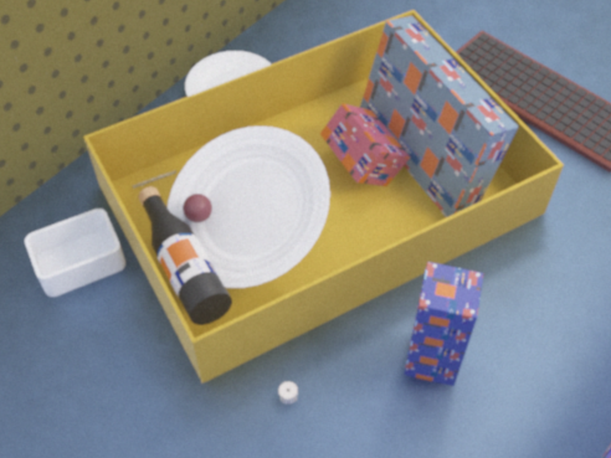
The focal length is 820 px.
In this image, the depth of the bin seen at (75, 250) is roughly 1.26 m.
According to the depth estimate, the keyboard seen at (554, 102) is 1.42 m from the camera.
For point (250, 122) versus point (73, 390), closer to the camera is point (73, 390).
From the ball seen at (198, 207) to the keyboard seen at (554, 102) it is 0.67 m.
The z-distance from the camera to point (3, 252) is 1.26 m.
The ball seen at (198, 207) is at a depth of 1.16 m.
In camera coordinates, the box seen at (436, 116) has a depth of 1.23 m.
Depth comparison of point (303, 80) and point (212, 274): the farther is point (303, 80).
